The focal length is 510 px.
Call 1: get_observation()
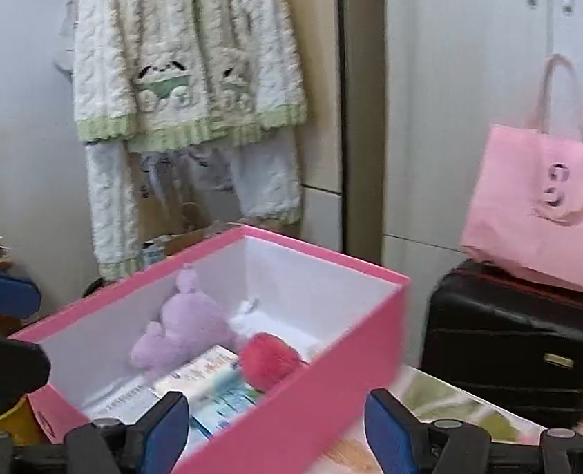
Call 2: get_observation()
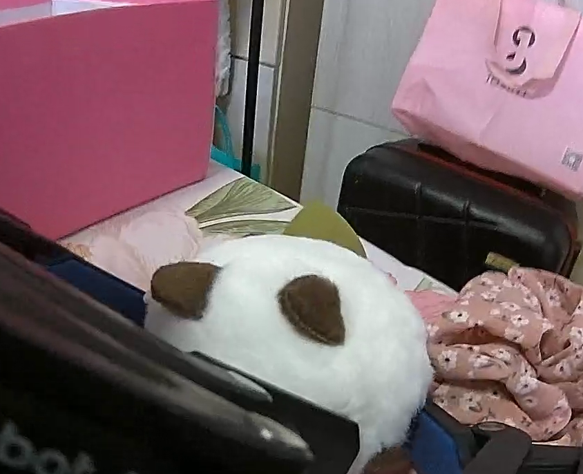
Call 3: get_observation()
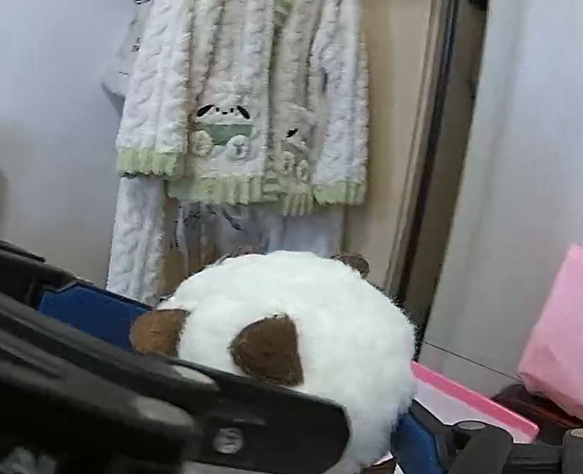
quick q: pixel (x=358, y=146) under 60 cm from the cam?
nope
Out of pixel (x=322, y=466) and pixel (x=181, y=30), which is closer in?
pixel (x=322, y=466)
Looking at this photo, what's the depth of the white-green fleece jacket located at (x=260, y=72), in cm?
97.9 cm
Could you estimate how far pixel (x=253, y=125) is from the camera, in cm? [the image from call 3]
98.7 cm
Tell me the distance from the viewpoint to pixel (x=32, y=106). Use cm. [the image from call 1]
142.7 cm
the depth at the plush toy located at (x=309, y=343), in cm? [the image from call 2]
11.4 cm
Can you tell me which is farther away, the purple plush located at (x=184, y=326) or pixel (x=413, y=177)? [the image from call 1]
pixel (x=413, y=177)
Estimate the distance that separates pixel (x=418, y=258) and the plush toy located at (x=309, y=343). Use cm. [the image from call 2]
64.6 cm
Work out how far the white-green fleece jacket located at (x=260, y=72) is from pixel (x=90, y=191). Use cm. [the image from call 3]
75.9 cm
